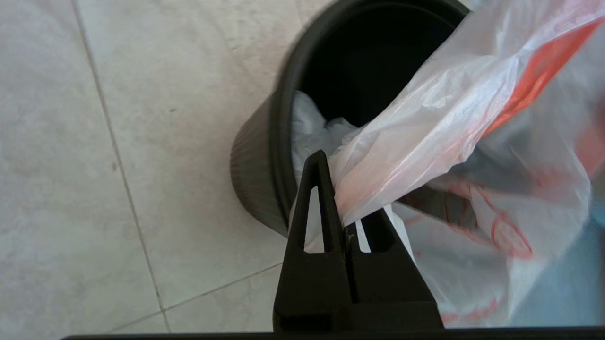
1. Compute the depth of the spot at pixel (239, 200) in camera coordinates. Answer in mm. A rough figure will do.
Roughly 441 mm.
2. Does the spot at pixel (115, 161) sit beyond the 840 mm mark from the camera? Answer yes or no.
No.
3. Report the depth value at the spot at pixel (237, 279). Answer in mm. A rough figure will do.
Roughly 434 mm.
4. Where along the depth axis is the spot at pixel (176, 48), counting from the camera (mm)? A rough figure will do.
Roughly 409 mm.
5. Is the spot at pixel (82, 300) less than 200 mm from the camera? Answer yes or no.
No.
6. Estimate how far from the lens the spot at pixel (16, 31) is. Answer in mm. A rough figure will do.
Roughly 337 mm.
